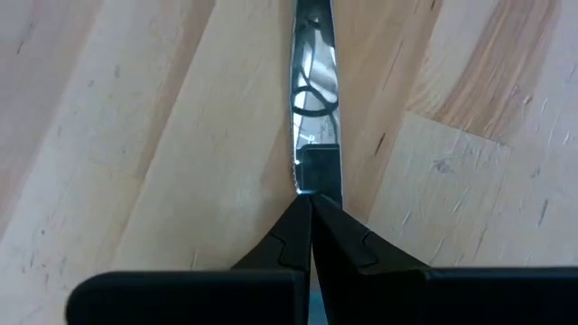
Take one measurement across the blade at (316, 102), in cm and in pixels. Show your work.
True size ≈ 1.8 cm
Opposite edges: (290, 104), (337, 101)
Size in the image = √((337 − 290)² + (104 − 101)²) = 47 px
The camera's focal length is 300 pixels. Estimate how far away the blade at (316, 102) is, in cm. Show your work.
Depth = focal length × true size / size in the image = 300 × 1.8 / 47 = 11.5 cm
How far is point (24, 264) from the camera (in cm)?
11.5
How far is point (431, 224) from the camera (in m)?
0.108
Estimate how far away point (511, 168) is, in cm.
10.8
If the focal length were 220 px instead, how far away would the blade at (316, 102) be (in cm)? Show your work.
Depth = focal length × true size / size in the image = 220 × 1.8 / 47 = 8.4 cm
